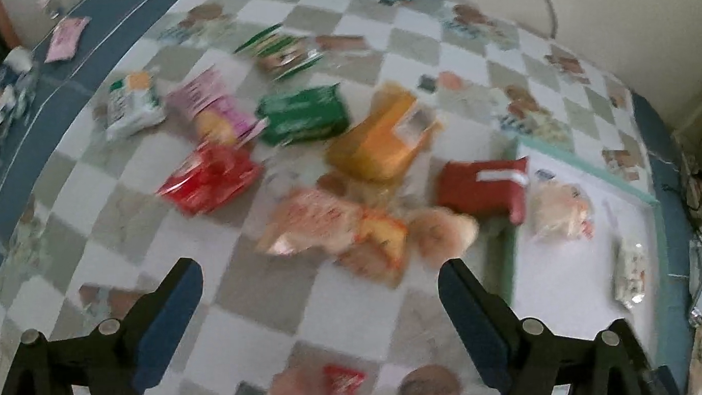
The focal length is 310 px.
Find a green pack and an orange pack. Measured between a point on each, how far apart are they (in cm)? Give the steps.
Green pack: pixel (303, 114), depth ~ 25.6 cm
Orange pack: pixel (383, 142), depth ~ 23.0 cm
Difference across the image ~ 6.6 cm
Depth difference = 25.6 - 23.0 = 2.6 cm
Distance = sqrt(difference across the image**2 + depth difference**2) = sqrt(6.6**2 + 2.6**2) = 7.1 cm
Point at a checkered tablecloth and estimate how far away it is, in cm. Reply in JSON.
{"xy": [268, 315], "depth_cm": 20.3}
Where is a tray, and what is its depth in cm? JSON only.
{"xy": [510, 266], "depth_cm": 20.3}
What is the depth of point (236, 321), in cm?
19.9
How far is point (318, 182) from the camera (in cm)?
25.4
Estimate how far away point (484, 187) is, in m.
0.22
